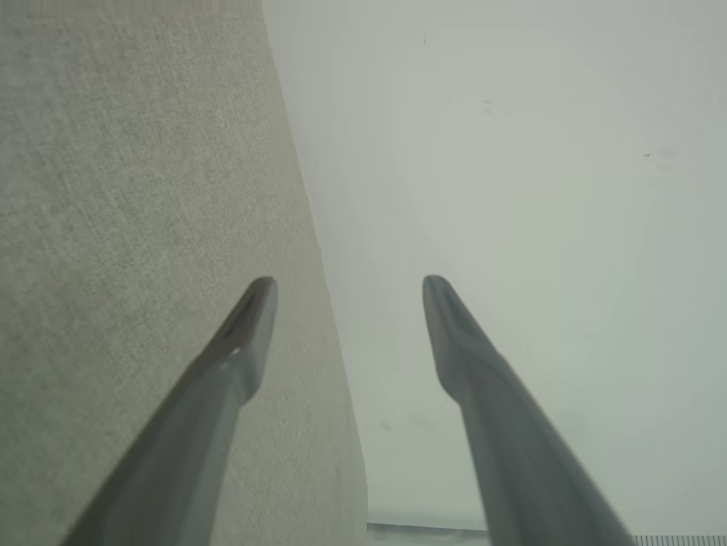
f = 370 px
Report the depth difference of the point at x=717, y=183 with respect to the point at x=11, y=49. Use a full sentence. The depth gap between the point at x=11, y=49 and the farther point at x=717, y=183 is 470 millimeters.
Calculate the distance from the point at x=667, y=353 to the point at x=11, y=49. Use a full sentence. Measured point to point, the point at x=667, y=353 and the point at x=11, y=49 are 1032 millimeters apart.
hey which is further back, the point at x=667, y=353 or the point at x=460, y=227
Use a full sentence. Given the point at x=667, y=353 and the point at x=460, y=227, the farther one from the lens is the point at x=667, y=353.
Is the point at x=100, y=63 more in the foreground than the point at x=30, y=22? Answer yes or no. no
